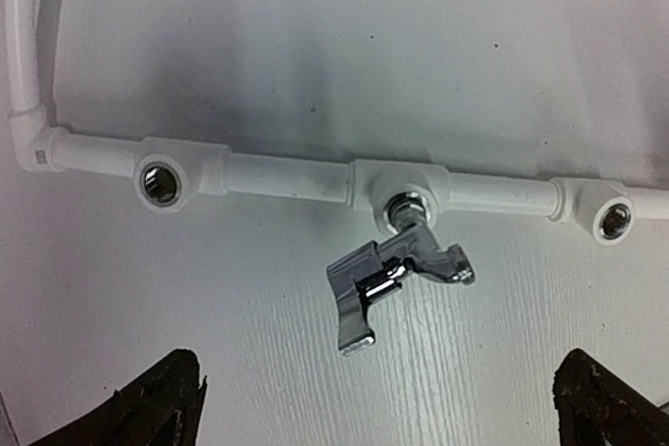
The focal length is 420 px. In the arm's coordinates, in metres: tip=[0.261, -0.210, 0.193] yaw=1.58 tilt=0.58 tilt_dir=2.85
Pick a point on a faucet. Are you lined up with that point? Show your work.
Faucet: pixel (374, 270)
Going straight down, the gripper lands at: (343, 295)
Error right in the image ≈ 0.016 m
Error up in the image ≈ 0.011 m
Image right, in the arm's axes = (cos(yaw), sin(yaw)) = (cos(1.58), sin(1.58)) = (-0.009, 1.000)
Image up, in the arm's axes = (-sin(yaw), cos(yaw)) = (-1.000, -0.009)
Move = error right × image right + error up × image up = 0.016 × (-0.009, 1.000) + 0.011 × (-1.000, -0.009) = (-0.011, 0.016) m
Goal = tip + move = (0.261, -0.210) + (-0.011, 0.016) = (0.250, -0.194) m
Length of the move = √((-0.011)² + 0.016²) = 0.019 m
Lined up (within 0.02 m)? 0.019 < 0.02, so yes
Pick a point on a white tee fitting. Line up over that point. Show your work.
White tee fitting: pixel (597, 205)
Going straight down, the gripper lands at: (343, 295)
Error right in the image ≈ 0.176 m
Error up in the image ≈ 0.041 m
Image right, in the arm's axes = (cos(yaw), sin(yaw)) = (cos(1.58), sin(1.58)) = (-0.009, 1.000)
Image up, in the arm's axes = (-sin(yaw), cos(yaw)) = (-1.000, -0.009)
Move = error right × image right + error up × image up = 0.176 × (-0.009, 1.000) + 0.041 × (-1.000, -0.009) = (-0.043, 0.176) m
Goal = tip + move = (0.261, -0.210) + (-0.043, 0.176) = (0.218, -0.034) m
Length of the move = √((-0.043)² + 0.176²) = 0.181 m
Already lined up (within 0.02 m)? 0.181 ≥ 0.02, so no
